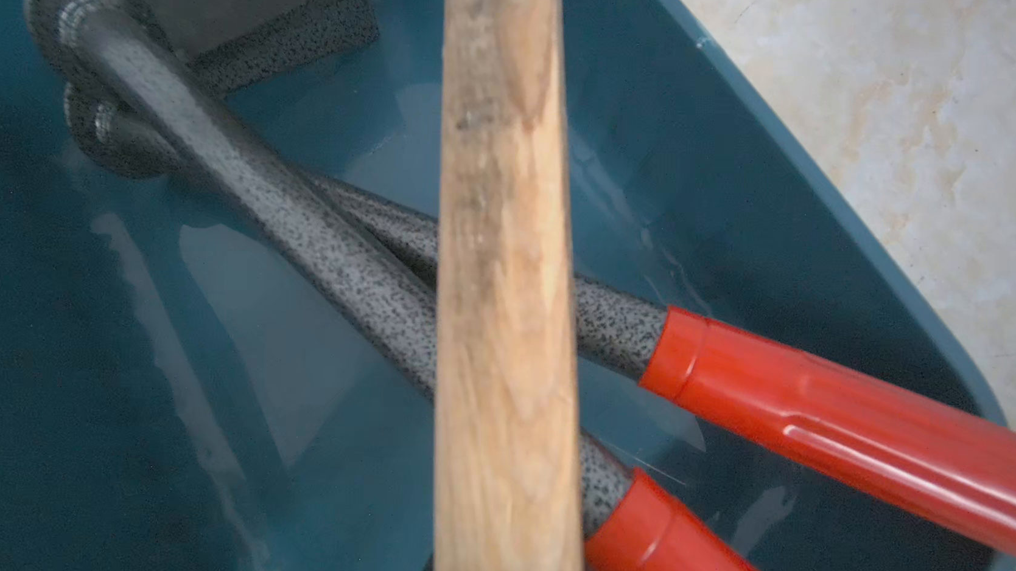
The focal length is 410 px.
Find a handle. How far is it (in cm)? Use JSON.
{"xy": [904, 447], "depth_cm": 9.2}
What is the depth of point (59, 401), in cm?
13.7
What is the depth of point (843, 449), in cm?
9.6
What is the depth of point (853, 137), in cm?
22.0
